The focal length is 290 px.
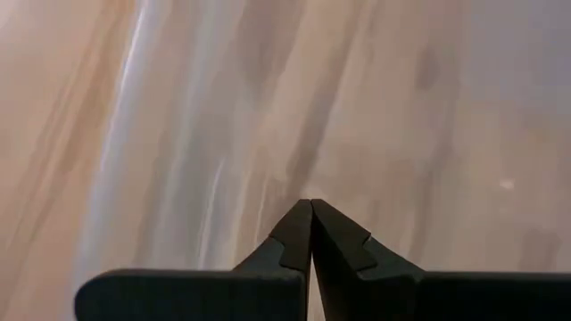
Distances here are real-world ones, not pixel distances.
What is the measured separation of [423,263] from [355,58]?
0.523 feet

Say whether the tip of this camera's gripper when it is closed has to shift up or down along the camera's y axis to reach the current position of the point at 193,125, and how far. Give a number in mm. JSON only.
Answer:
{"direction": "up", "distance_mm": 44}

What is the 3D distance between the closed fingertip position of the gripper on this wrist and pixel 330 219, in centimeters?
2.4

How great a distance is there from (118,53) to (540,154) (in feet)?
1.079

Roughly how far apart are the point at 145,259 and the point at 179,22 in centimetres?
15.9

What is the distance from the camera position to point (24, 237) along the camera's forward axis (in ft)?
0.561

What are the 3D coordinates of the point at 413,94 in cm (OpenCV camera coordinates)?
(9.7, -5.3, 22.1)

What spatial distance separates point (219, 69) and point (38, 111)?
0.377 ft

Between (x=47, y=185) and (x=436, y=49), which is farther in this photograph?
(x=436, y=49)

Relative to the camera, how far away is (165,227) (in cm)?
18.4

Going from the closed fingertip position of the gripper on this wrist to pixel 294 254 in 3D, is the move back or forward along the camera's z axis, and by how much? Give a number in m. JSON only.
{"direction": "back", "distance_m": 0.045}

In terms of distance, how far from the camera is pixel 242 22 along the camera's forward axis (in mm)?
205

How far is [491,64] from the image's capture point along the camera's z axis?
0.236m

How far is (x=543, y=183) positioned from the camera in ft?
0.760

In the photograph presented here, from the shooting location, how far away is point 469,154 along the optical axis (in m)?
0.224

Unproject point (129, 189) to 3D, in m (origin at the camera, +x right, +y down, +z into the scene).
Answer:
(-0.100, 0.017, 0.183)

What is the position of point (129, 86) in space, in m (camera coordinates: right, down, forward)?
(-0.104, -0.050, 0.189)

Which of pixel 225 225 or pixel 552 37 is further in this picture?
pixel 552 37

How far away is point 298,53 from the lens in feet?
0.686

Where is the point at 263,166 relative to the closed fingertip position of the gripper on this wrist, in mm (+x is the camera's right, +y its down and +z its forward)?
(-26, -17, 88)

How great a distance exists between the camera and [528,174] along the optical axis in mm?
230

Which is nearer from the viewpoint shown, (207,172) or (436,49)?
(207,172)

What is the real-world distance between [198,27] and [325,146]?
0.121m

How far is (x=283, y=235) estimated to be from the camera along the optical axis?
74 millimetres

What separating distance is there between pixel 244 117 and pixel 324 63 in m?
0.071
